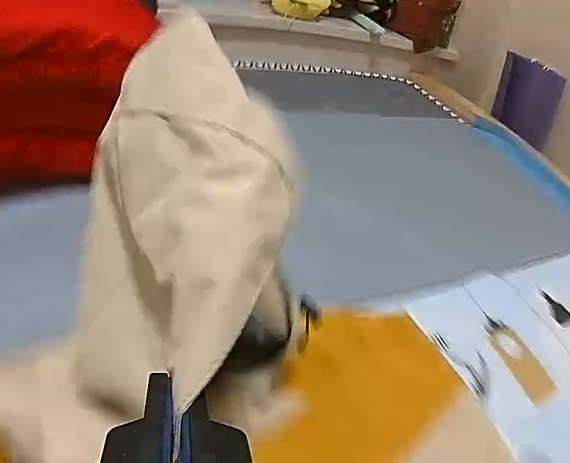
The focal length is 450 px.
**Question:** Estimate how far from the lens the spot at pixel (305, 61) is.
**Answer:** 120.4 cm

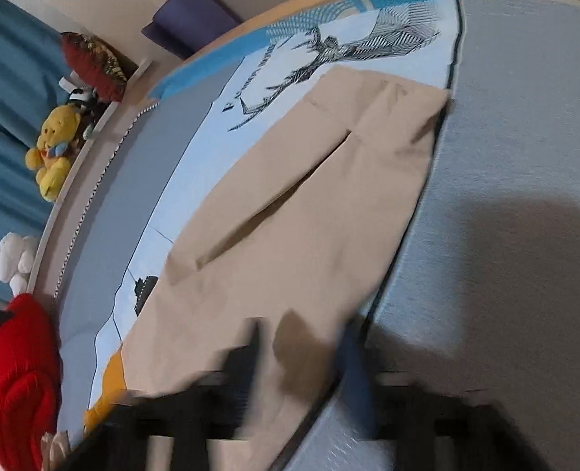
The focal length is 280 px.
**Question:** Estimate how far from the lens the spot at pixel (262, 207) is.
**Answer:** 17.5 cm

